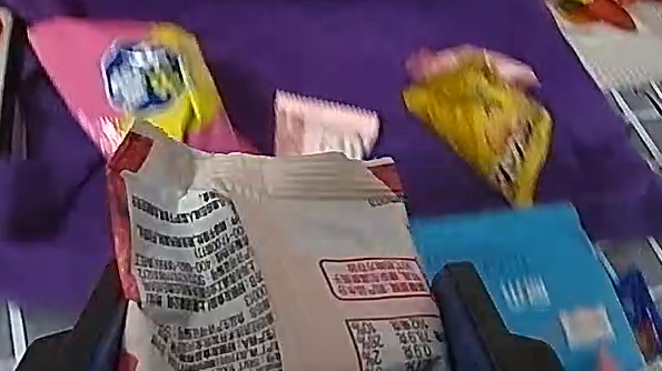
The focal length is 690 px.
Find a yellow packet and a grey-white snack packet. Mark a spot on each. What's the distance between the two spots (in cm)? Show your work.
Yellow packet: pixel (478, 121), depth ≈ 34.8 cm
Grey-white snack packet: pixel (268, 331), depth ≈ 10.0 cm
Offset in the image plane ≈ 10.5 cm
Depth offset = 34.8 − 10.0 = 24.8 cm
Distance = √(offset in the image plane² + depth offset²) = √(10.5² + 24.8²) = 26.9 cm
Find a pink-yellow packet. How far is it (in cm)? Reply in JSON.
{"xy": [146, 87], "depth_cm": 29.2}
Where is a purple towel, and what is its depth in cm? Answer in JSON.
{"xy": [325, 21], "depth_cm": 43.5}
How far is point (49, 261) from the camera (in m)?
0.253
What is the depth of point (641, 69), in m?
0.476
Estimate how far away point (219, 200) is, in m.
0.118
